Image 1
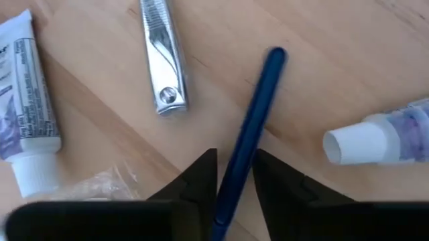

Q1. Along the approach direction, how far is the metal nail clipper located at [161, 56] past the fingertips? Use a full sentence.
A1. Moving straight along its axis, the tool tip reaches the level of the metal nail clipper located at [161, 56] after 1.2 cm.

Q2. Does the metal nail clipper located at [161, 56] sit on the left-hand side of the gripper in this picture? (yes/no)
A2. yes

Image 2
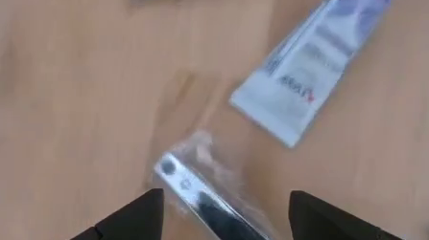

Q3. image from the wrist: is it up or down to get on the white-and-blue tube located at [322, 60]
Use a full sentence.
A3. To face the white-and-blue tube located at [322, 60] head-on, the arm should shift in its camera frame up.

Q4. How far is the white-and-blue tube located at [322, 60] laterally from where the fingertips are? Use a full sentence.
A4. The horizontal offset in the image from the tool tip to the white-and-blue tube located at [322, 60] is 4.1 cm right.

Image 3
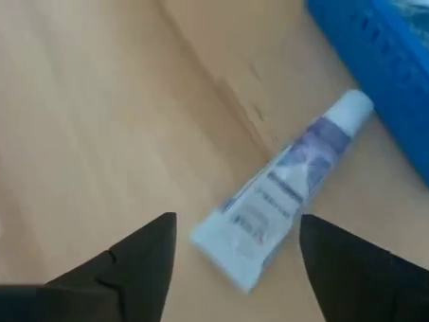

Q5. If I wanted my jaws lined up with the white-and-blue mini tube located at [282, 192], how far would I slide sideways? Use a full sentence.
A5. The sideways correction needed to align the end effector with the white-and-blue mini tube located at [282, 192] is 1.9 cm right.

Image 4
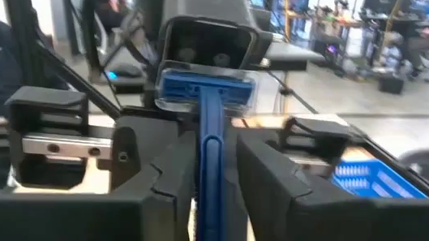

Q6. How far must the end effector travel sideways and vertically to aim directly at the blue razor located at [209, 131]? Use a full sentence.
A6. Centering the claw on the blue razor located at [209, 131] means moving it 0.5 cm left and 0.8 cm up.

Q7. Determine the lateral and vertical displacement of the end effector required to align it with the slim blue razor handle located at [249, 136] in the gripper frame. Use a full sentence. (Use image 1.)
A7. The horizontal and vertical correction to target the slim blue razor handle located at [249, 136] is 0.5 cm right and 1.5 cm up.

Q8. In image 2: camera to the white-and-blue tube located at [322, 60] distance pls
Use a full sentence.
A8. The camera depth at the white-and-blue tube located at [322, 60] is 13.5 cm.

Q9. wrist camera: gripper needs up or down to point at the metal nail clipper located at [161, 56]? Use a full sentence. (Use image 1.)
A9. In the wrist camera image, pointing straight at the metal nail clipper located at [161, 56] requires the gripper to move up.

